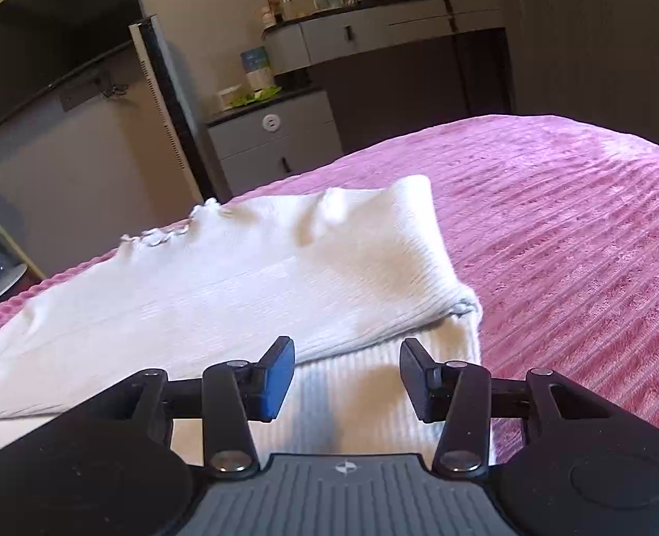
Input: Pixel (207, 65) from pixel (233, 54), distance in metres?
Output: The Euclidean distance from pixel (207, 65) to pixel (233, 54) measures 0.11 meters.
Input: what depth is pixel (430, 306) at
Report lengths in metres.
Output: The image puts pixel (430, 306) at a depth of 0.18 meters.
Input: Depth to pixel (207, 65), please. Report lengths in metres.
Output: Pixel (207, 65) has a depth from the camera of 1.33 meters.
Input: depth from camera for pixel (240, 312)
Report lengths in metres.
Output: From the viewpoint of this photo, pixel (240, 312) is 0.23 meters away.
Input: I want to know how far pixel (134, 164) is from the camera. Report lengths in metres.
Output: Along the camera's viewing axis, pixel (134, 164) is 1.52 meters out.
